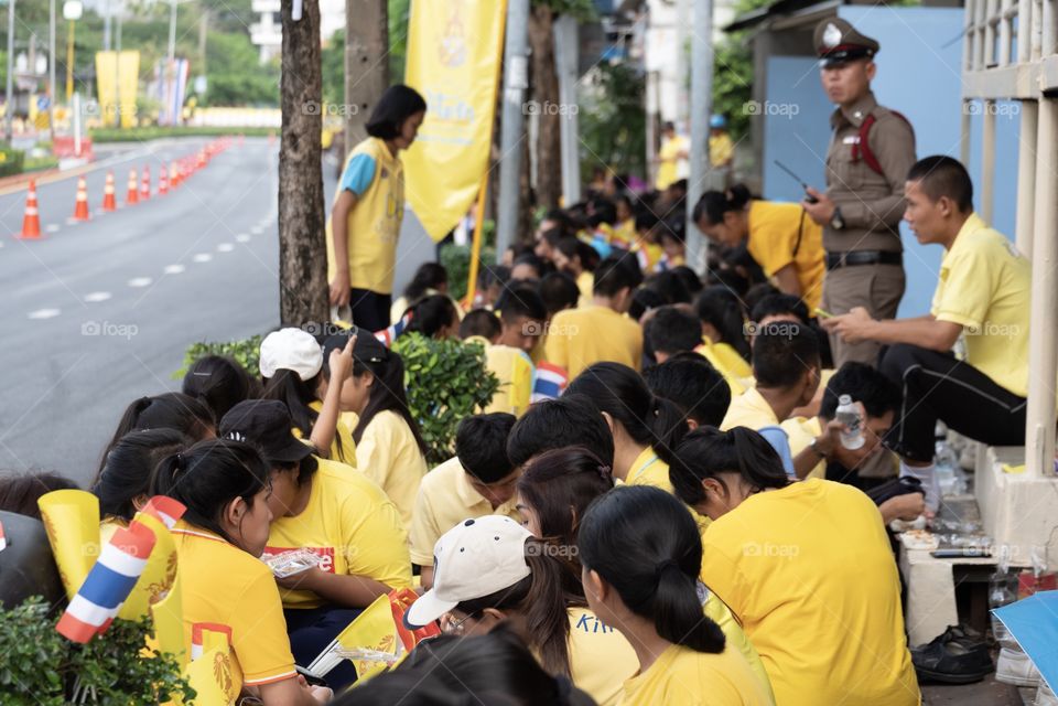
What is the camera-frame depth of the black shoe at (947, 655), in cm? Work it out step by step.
Edges: (911, 655), (991, 655)
Physical size parallel to the image plane ≈ 28.8 cm
Size in pixels = 991 - 911 = 80 px
Focal length ≈ 1460 px
Distance from the camera = focal length · physical size / size in pixels = 1460 · 28.8 / 80 = 525.6 cm
